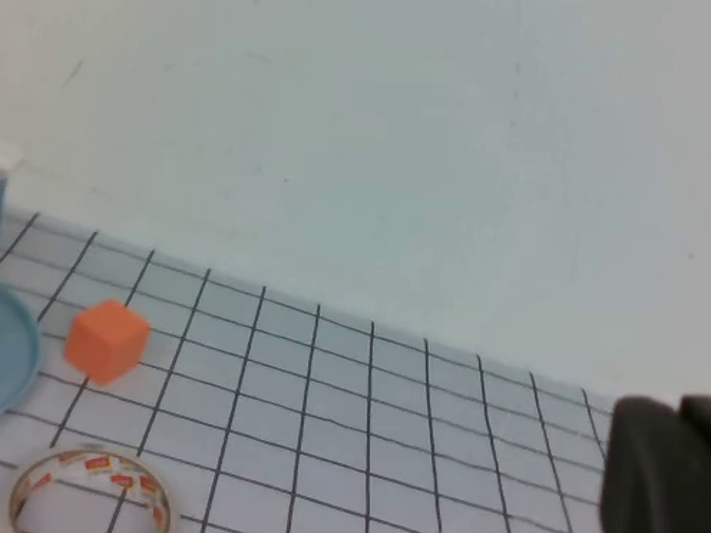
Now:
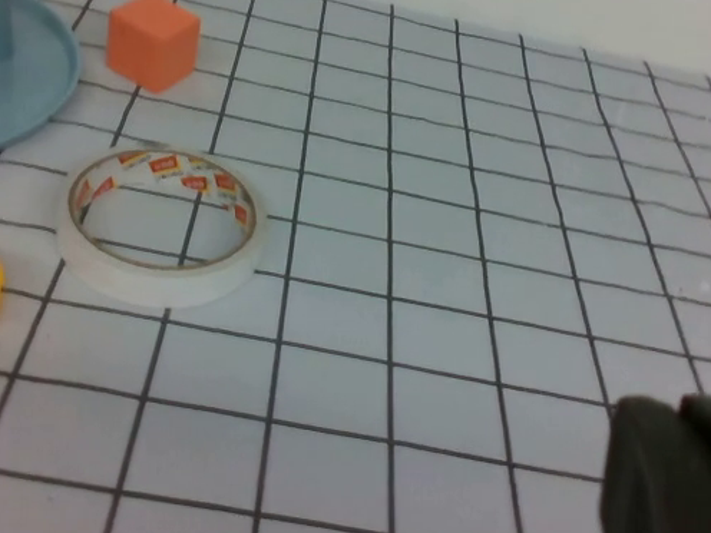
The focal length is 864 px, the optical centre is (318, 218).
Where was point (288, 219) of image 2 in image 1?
[199, 520]
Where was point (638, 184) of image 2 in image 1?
[511, 498]
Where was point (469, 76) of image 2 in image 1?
[377, 379]
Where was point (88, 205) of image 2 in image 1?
[25, 498]
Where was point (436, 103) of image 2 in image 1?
[345, 405]
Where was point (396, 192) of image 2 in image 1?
[298, 496]
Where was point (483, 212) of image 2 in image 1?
[372, 521]
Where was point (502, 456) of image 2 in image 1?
out of view
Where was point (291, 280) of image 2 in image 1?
out of view
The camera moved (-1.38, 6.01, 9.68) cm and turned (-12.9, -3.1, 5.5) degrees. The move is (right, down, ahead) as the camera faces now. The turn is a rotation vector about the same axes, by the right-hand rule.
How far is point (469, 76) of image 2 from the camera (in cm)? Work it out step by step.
Same point in image 1: (377, 379)
Lens distortion: small
Without the rotation = (377, 379) rotated by (12.9, 3.1, -5.5) degrees = (429, 175)
Disparity in y = 175 - 76 = 99 px
Pixels from centre = 175 - 218 = -43 px
Depth = (focal length * move down - pixels from centre * move ahead) / disparity = (864 * 6.01 - (-43) * 9.68) / 99 = (5192.64 - (-416.24)) / 99 = 5608.88 / 99 = 56.7 cm
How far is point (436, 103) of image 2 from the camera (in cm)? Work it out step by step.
Same point in image 1: (345, 405)
Lens distortion: small
Without the rotation = (345, 405) rotated by (12.9, 3.1, -5.5) degrees = (399, 203)
Disparity in y = 203 - 103 = 100 px
Pixels from centre = 203 - 218 = -15 px
Depth = (focal length * move down - pixels from centre * move ahead) / disparity = (864 * 6.01 - (-15) * 9.68) / 100 = (5192.64 - (-145.2)) / 100 = 5337.84 / 100 = 53.4 cm
